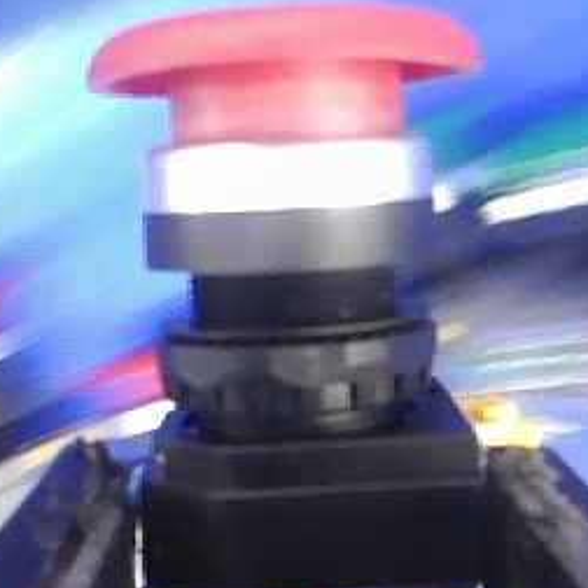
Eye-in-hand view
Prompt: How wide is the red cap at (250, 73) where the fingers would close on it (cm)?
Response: 1.2 centimeters

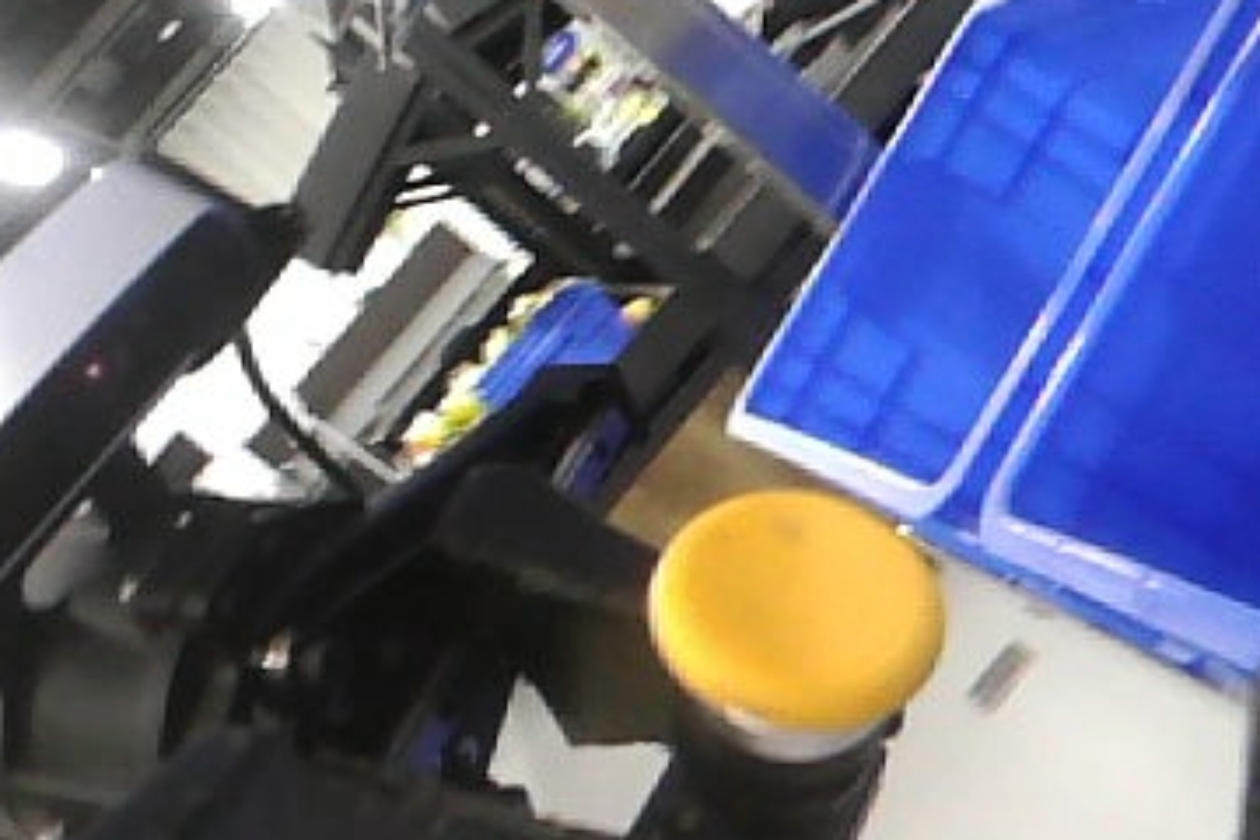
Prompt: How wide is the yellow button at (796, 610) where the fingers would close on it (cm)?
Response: 3.9 centimeters

